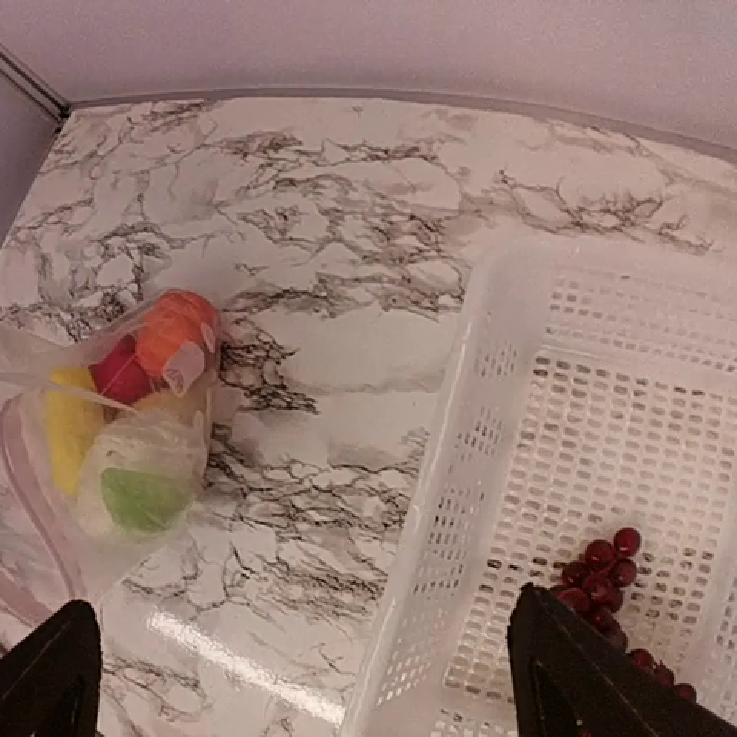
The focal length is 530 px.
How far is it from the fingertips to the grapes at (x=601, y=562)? 29.8 cm
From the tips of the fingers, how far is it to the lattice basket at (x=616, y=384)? 34.5 cm
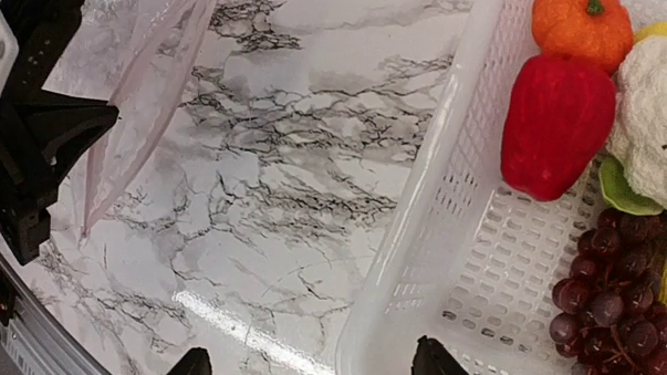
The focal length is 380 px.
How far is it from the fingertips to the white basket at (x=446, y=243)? 14.6 cm
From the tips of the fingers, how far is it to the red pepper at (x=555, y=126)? 18.8 cm
